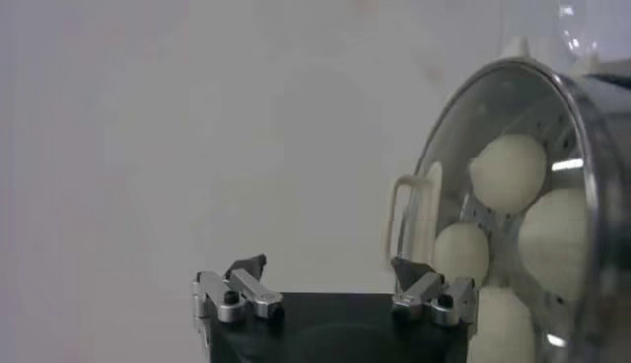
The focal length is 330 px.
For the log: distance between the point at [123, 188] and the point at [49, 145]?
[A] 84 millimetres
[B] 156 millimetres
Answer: B
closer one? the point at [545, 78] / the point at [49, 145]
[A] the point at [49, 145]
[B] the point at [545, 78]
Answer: B
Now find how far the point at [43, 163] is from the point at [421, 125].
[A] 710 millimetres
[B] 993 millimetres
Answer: A
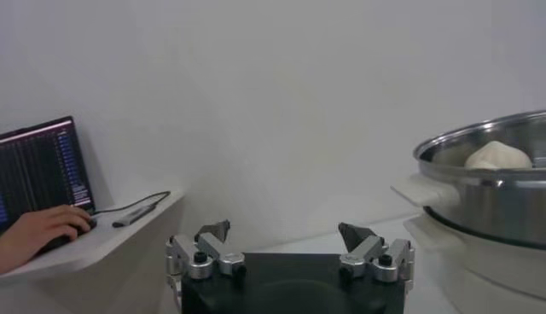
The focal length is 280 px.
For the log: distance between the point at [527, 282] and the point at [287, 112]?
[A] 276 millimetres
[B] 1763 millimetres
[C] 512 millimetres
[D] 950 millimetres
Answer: C
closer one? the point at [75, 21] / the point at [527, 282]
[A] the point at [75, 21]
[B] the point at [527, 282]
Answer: B
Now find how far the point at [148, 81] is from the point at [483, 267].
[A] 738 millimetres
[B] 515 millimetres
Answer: A
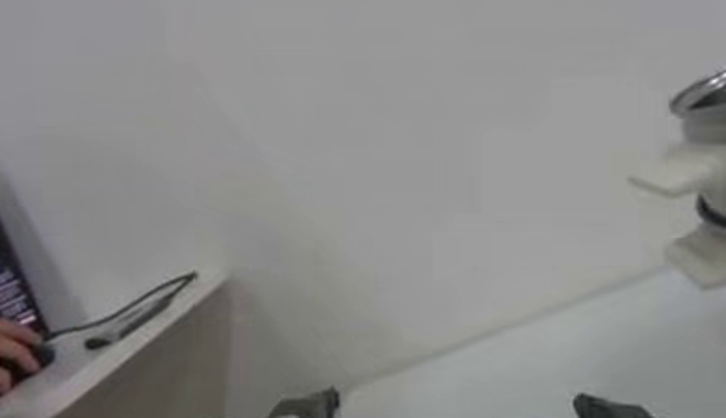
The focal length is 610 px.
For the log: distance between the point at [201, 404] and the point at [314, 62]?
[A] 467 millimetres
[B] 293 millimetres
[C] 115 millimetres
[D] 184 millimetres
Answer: A
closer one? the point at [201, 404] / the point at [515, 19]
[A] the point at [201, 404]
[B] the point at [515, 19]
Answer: B
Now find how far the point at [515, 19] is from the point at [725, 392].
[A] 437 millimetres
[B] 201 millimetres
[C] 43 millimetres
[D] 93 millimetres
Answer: A
